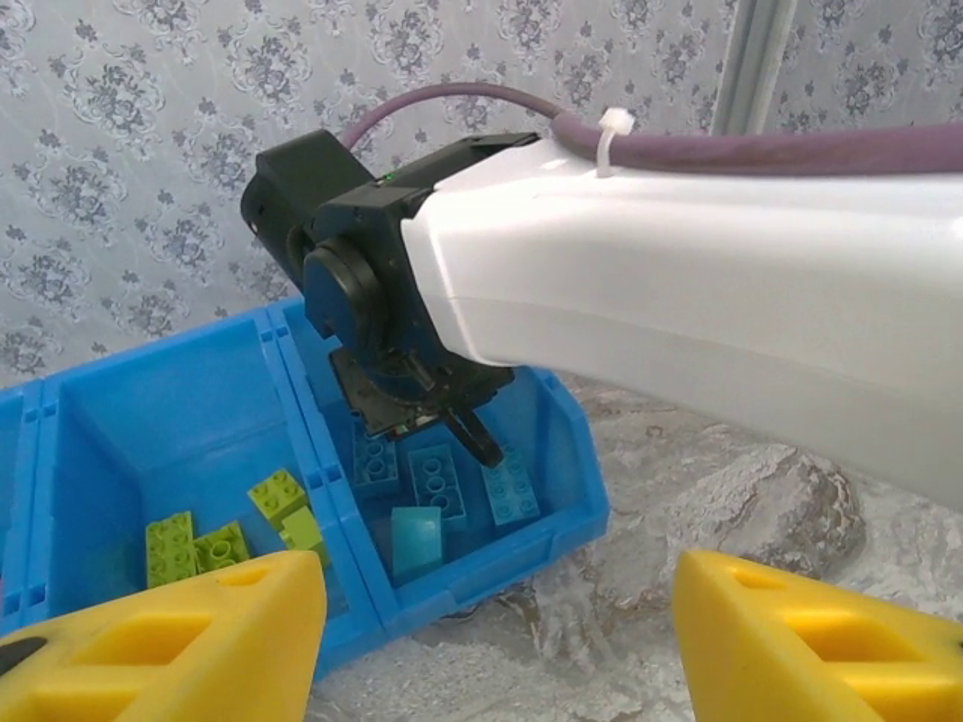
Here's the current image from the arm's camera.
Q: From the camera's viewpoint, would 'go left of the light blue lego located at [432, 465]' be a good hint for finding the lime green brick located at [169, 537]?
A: yes
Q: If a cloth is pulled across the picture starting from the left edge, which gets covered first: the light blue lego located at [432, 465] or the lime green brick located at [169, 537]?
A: the lime green brick
